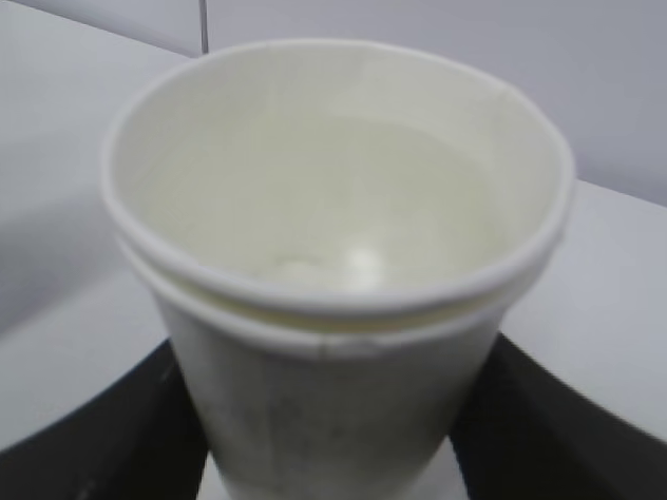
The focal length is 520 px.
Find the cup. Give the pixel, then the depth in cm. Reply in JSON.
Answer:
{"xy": [334, 258], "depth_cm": 12.8}

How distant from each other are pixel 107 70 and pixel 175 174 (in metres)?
0.373

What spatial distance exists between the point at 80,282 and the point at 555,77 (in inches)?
10.35

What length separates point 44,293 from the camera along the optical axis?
0.668 ft

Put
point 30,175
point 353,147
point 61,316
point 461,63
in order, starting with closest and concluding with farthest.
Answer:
point 353,147 → point 61,316 → point 30,175 → point 461,63

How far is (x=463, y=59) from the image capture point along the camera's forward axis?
31.3 cm

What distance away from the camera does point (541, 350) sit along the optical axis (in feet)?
0.624

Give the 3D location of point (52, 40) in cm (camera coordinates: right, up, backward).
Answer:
(-25.1, 18.8, -46.1)

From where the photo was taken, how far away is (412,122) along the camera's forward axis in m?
0.103

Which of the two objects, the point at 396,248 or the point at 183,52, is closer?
the point at 396,248

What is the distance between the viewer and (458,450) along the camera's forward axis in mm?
109

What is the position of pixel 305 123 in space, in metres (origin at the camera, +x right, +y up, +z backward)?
(-0.006, 0.026, -0.104)

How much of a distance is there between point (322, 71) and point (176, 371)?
6.1 centimetres

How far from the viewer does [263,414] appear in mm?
75

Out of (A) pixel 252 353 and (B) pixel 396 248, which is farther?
(B) pixel 396 248

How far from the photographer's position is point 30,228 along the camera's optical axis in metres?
0.237

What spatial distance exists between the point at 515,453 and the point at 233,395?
0.043m

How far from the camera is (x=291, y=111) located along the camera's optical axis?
0.102 meters
